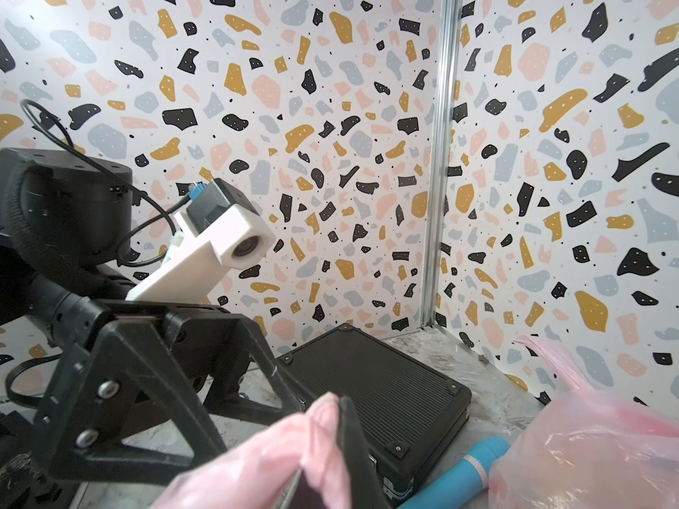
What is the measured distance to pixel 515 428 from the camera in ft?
1.556

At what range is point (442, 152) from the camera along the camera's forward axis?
71.4 cm

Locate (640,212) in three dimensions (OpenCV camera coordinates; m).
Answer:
(0.417, -0.055, 0.397)

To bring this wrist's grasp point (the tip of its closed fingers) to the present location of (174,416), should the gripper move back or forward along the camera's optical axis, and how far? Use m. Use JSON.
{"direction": "forward", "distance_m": 0.029}

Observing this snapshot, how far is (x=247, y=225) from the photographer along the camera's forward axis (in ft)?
0.526

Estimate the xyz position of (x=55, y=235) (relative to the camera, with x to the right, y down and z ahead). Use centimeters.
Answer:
(-16.4, -1.0, 16.3)

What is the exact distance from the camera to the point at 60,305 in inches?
6.99

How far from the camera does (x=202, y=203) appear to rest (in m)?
0.172

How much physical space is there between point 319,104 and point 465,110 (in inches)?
13.17

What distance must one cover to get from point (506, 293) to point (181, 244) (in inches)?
24.67

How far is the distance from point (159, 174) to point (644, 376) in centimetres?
85.6

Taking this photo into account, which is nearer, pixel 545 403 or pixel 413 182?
pixel 545 403

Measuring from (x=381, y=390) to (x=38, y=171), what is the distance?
464 mm

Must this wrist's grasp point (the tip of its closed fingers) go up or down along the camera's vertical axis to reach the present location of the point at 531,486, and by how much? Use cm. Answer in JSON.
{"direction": "down", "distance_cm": 15.1}

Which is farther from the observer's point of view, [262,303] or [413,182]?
[413,182]

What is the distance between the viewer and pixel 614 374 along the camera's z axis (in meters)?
0.443

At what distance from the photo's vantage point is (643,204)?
15.47 inches

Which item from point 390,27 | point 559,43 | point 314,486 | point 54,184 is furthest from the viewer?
point 390,27

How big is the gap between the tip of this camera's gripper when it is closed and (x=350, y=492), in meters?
0.034

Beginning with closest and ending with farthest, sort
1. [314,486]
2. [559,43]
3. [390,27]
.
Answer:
1. [314,486]
2. [559,43]
3. [390,27]

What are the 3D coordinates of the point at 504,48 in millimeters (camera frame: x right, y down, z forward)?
(320, -373, 554)

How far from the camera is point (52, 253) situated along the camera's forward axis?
0.163m

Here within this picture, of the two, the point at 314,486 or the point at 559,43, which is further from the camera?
the point at 559,43

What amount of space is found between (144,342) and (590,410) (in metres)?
0.393

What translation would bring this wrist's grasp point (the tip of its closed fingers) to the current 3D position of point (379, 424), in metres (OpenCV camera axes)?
(0.056, 0.174, 0.308)

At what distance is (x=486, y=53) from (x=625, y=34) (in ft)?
0.797

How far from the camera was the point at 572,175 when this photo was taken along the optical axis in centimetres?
46.9
